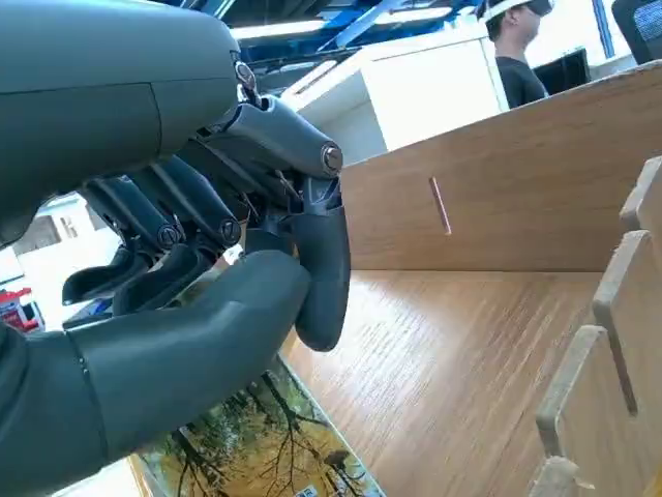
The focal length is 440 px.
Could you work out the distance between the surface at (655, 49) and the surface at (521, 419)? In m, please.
0.828 m.
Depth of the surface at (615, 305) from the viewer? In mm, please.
83 mm.
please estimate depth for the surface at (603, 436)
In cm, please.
7.9 cm.
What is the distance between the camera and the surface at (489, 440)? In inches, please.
5.4 in.
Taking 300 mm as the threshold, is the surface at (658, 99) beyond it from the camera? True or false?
False.
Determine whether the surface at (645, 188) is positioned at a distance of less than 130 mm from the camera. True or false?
True.
